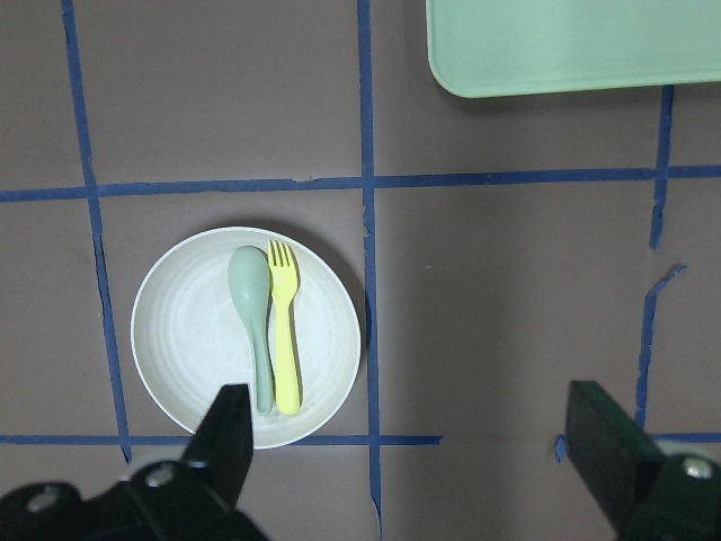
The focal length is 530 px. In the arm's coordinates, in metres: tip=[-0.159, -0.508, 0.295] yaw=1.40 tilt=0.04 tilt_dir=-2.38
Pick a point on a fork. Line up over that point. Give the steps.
Fork: at (282, 262)
Spot straight below the gripper: (401, 250)
Gap right in the picture ≈ -0.101 m
Gap up in the picture ≈ -0.007 m
Picture right, in the arm's axes = (cos(yaw), sin(yaw)) = (cos(1.40), sin(1.40)) = (0.170, 0.985)
Picture up, in the arm's axes = (-sin(yaw), cos(yaw)) = (-0.985, 0.170)
Move = gap right × picture right + gap up × picture up = -0.101 × (0.170, 0.985) + (-0.007) × (-0.985, 0.170) = (-0.010, -0.101) m
New position = tip + move = (-0.159, -0.508) + (-0.010, -0.101) = (-0.169, -0.609) m
Length of the move = √((-0.010)² + (-0.101)²) = 0.101 m
Lined up to begin with (within 0.02 m)? 0.101 ≥ 0.02, so no
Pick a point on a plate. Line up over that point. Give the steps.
Plate: at (188, 337)
Spot straight below the gripper: (401, 250)
Gap right in the picture ≈ -0.192 m
Gap up in the picture ≈ -0.077 m
Picture right, in the arm's axes = (cos(yaw), sin(yaw)) = (cos(1.40), sin(1.40)) = (0.170, 0.985)
Picture up, in the arm's axes = (-sin(yaw), cos(yaw)) = (-0.985, 0.170)
Move = gap right × picture right + gap up × picture up = -0.192 × (0.170, 0.985) + (-0.077) × (-0.985, 0.170) = (0.043, -0.202) m
New position = tip + move = (-0.159, -0.508) + (0.043, -0.202) = (-0.116, -0.710) m
Length of the move = √(0.043² + (-0.202)²) = 0.207 m
Lined up to begin with (within 0.02 m)? 0.207 ≥ 0.02, so no
